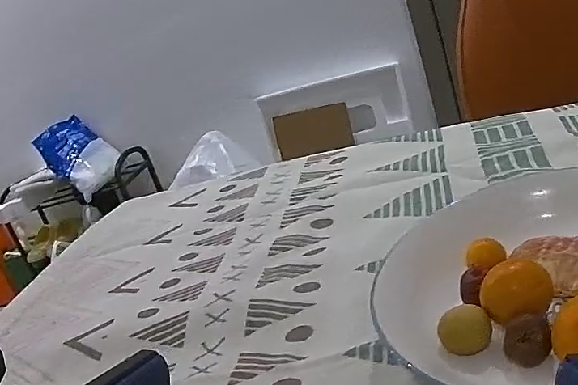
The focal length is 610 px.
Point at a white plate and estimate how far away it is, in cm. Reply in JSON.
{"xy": [577, 201], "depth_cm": 36.6}
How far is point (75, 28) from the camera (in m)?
1.875
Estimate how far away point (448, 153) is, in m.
0.547
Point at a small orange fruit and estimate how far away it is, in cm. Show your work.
Location: (519, 285)
Opposite edges: (480, 300), (551, 278)
Size in pixels = sqrt((551 - 480)^2 + (300 - 278)^2) = 74 px
Physical size ≈ 3.9 cm
Distance = focal length * physical size / size in pixels = 610 * 3.9 / 74 = 32.1 cm
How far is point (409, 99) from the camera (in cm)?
183.1
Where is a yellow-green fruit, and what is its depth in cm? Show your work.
Location: (465, 329)
Opposite edges: (437, 330), (491, 330)
Size in pixels = 491 - 437 = 54 px
Physical size ≈ 2.8 cm
Distance = focal length * physical size / size in pixels = 610 * 2.8 / 54 = 31.6 cm
